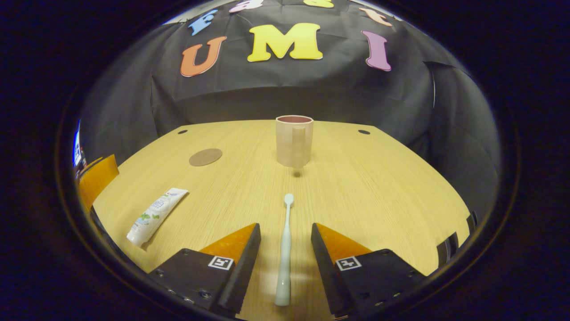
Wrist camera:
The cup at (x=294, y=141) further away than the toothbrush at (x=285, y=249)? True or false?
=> True
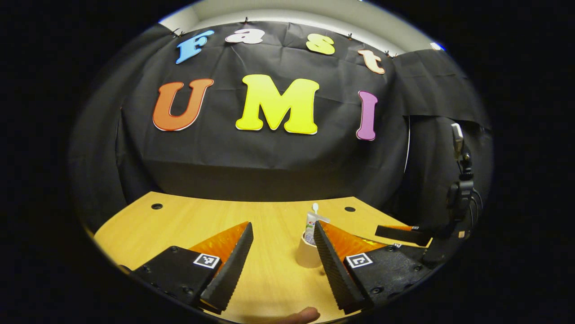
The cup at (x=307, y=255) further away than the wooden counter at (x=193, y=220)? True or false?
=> False
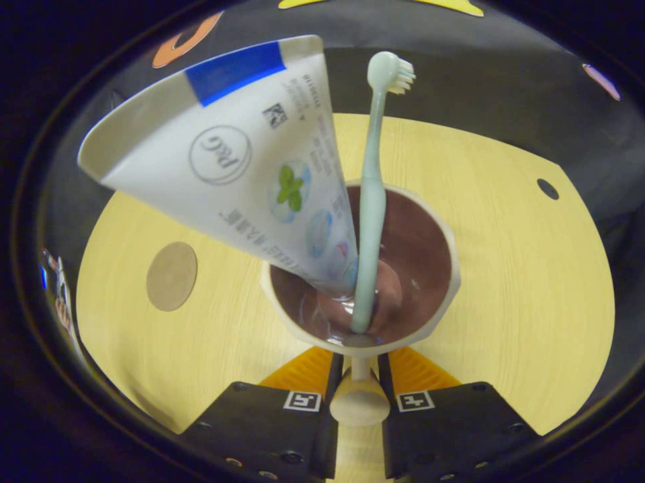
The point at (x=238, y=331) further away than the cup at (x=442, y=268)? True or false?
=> True
